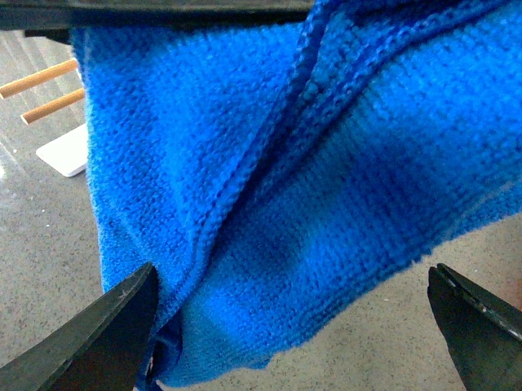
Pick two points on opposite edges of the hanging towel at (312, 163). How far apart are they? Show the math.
True span ≈ 6.6 cm
Edges: (296, 24), (331, 318)
Apparent span = √((331 − 296)² + (318 − 24)²) = 296 px
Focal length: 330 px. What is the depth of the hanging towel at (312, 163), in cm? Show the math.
Depth = focal length × true span / apparent span = 330 × 6.6 / 296 = 7.4 cm
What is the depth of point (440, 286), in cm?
9.4
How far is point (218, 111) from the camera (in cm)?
7.1
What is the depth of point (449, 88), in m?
0.060
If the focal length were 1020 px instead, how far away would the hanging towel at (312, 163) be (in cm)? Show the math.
Depth = focal length × true span / apparent span = 1020 × 6.6 / 296 = 22.7 cm
